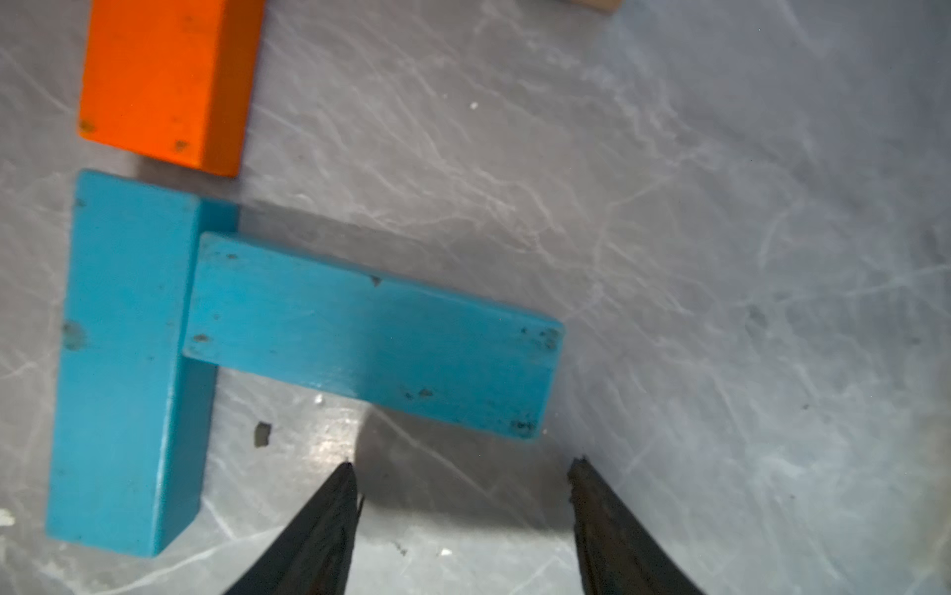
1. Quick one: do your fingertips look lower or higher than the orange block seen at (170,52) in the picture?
lower
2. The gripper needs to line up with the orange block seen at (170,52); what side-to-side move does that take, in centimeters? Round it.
7 left
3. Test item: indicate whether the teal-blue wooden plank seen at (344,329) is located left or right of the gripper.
left
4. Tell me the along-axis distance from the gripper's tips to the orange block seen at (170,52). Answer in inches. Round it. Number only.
1
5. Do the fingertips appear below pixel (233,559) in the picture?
no
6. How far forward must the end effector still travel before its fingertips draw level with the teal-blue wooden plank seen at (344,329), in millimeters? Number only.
6
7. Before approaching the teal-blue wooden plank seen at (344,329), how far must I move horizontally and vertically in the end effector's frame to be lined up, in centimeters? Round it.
3 left, 4 up
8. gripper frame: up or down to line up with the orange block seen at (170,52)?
up
